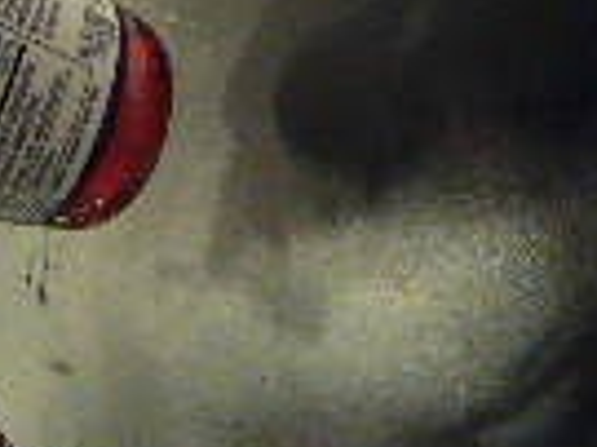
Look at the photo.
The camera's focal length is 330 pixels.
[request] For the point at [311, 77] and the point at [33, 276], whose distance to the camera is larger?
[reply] point at [33, 276]
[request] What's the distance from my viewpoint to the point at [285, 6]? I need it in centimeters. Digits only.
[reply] 15.8
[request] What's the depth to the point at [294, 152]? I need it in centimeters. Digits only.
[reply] 16.4
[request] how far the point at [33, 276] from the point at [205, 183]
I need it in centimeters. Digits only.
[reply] 18.4
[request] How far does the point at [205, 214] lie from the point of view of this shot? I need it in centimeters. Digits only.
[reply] 18.2
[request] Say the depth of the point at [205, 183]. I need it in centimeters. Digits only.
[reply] 18.1
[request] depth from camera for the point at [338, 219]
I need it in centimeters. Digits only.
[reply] 16.0
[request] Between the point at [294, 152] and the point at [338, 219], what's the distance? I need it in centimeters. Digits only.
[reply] 3.7
